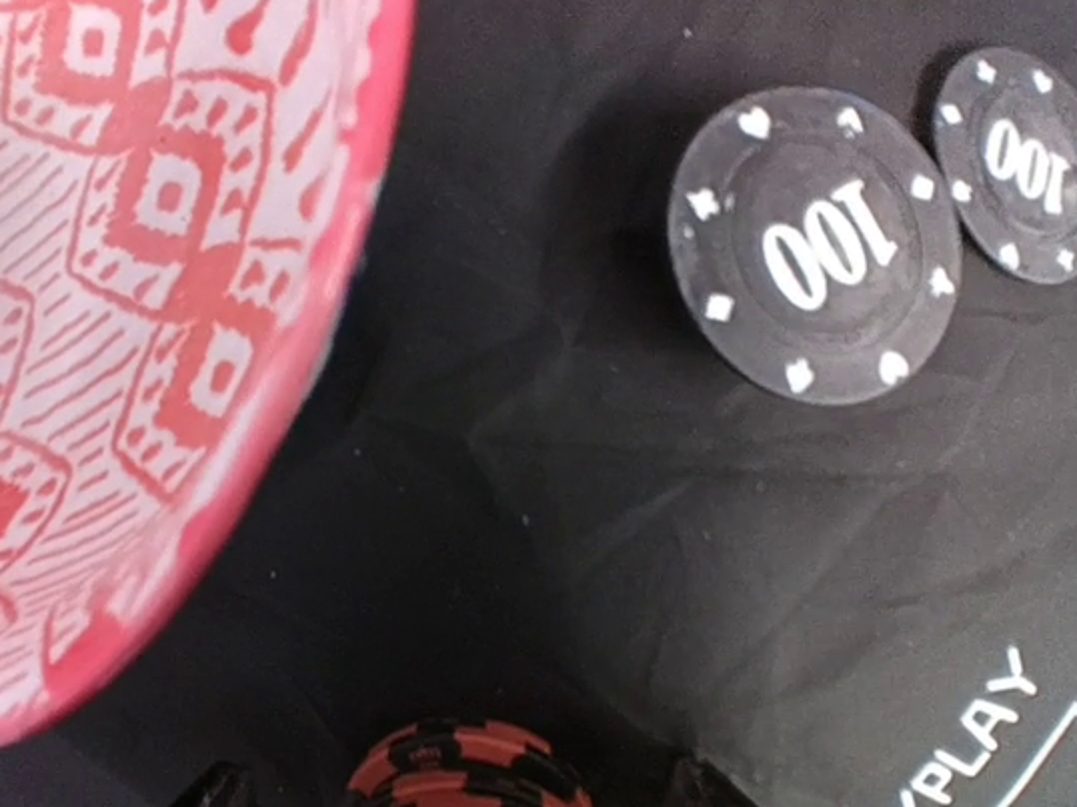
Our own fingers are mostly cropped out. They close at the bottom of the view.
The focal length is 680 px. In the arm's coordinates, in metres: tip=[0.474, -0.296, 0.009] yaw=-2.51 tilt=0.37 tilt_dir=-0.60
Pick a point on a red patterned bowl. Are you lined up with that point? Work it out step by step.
Red patterned bowl: at (101, 187)
Going straight down, the gripper lands at: (461, 799)
Offset right in the image ≈ -0.053 m
Offset up in the image ≈ 0.092 m
Image right, in the arm's axes = (cos(yaw), sin(yaw)) = (cos(-2.51), sin(-2.51)) = (-0.807, -0.590)
Image up, in the arm's axes = (-sin(yaw), cos(yaw)) = (0.590, -0.807)
Move = offset right · image right + offset up · image up = -0.053 · (-0.807, -0.590) + 0.092 · (0.590, -0.807) = (0.097, -0.043) m
Goal = tip + move = (0.474, -0.296) + (0.097, -0.043) = (0.571, -0.339) m
Length of the move = √(0.097² + (-0.043)²) = 0.106 m
Lined up (within 0.02 m)? 0.106 ≥ 0.02, so no
